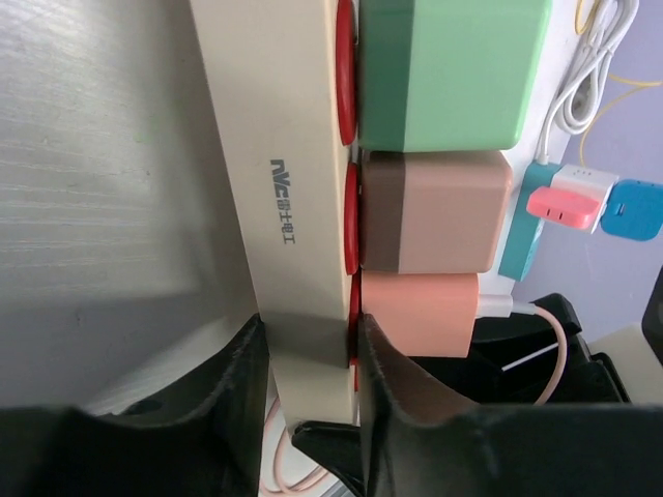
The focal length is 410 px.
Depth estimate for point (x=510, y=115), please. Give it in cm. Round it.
11
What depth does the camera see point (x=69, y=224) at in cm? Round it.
10
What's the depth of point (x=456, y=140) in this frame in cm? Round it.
12
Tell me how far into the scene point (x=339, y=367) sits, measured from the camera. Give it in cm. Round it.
15
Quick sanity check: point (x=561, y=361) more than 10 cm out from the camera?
Yes.
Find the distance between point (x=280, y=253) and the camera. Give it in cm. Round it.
12
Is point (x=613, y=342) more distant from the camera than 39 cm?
No.
